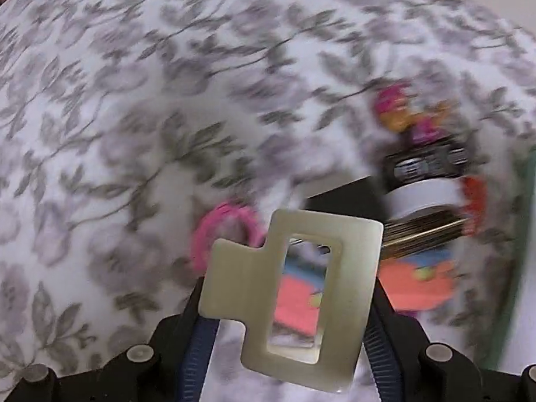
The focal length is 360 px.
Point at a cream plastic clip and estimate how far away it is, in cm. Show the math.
Pixel: (242, 279)
Edges: (206, 274), (369, 310)
Size in the image = sqrt((369 - 206)^2 + (310 - 274)^2) = 167 px
Physical size ≈ 4.5 cm
Depth = focal length * physical size / size in the image = 360 * 4.5 / 167 = 9.7 cm
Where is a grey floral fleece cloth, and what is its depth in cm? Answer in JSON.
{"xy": [161, 76], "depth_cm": 33.7}
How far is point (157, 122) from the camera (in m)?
0.31
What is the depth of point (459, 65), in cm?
34.2
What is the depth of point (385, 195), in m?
0.25
